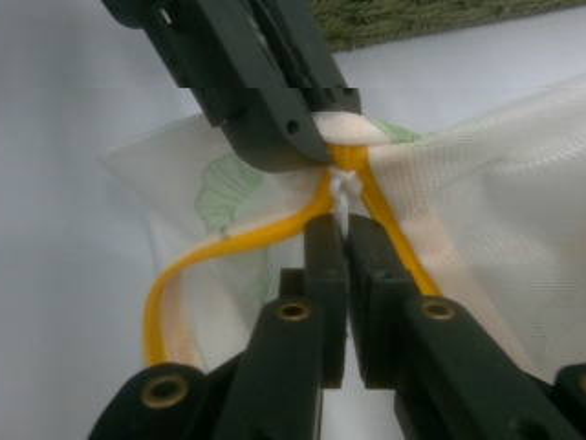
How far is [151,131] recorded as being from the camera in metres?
0.178

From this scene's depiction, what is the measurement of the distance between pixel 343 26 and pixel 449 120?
69 millimetres

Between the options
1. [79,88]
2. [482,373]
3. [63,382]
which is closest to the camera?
[482,373]

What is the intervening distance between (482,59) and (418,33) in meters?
0.037

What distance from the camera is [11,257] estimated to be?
0.154m

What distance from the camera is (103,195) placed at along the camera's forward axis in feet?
0.547

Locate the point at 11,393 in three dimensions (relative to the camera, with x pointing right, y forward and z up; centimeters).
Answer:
(-9.3, 13.4, -5.7)

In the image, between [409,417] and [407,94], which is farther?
[407,94]

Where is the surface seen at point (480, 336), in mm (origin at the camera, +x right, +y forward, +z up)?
(29, 61, -18)

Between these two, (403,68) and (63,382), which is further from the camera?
(403,68)

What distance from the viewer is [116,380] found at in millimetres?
135

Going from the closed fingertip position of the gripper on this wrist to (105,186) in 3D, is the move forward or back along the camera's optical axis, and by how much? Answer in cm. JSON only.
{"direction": "forward", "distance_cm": 5.7}

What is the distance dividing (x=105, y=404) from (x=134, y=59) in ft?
0.518

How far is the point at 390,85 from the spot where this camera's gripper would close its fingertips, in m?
0.119

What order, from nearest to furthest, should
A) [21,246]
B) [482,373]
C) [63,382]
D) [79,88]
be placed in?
[482,373] → [63,382] → [21,246] → [79,88]

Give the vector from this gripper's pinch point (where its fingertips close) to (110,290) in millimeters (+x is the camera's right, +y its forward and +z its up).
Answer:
(-79, 37, -20)

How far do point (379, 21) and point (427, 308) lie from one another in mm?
174

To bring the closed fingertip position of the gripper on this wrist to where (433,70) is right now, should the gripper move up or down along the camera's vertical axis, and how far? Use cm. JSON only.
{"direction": "up", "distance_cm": 8.3}

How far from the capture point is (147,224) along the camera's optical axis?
0.162 meters

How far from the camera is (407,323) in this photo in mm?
67

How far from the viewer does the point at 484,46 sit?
0.692ft

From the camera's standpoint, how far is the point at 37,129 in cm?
18.1

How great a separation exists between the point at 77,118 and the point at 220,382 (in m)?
0.167

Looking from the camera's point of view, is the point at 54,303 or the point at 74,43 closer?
the point at 54,303

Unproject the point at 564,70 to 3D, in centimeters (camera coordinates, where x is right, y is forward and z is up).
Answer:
(14.3, 20.4, 7.9)

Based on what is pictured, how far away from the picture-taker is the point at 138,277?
0.495ft

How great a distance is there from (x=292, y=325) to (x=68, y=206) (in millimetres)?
136
